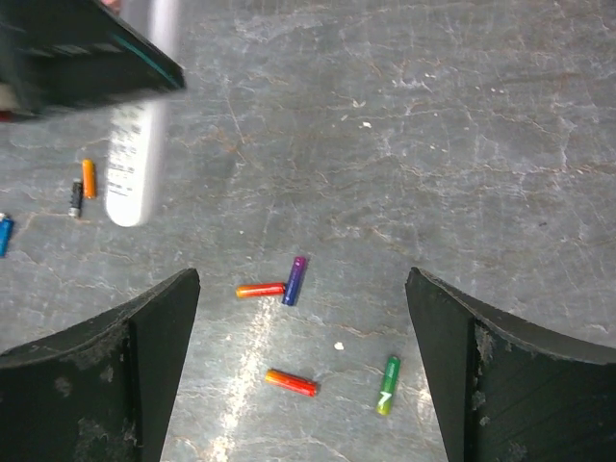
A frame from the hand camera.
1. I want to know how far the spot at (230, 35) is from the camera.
16.3 in
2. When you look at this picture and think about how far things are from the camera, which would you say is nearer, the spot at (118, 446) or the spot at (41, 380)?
the spot at (41, 380)
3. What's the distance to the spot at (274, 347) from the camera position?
12.7 in
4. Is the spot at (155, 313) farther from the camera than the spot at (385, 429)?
no
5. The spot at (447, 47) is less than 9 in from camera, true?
no
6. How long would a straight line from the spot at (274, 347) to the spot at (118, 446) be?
9.6 in
